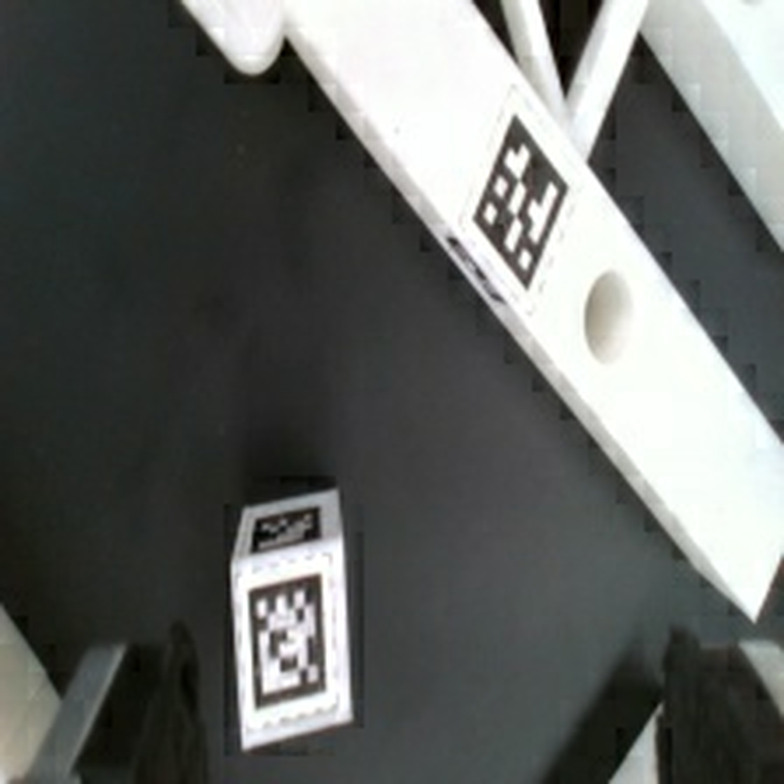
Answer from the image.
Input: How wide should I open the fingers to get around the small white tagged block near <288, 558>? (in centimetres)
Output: 2.9 cm.
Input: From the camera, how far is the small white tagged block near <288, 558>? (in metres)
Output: 0.151 m.
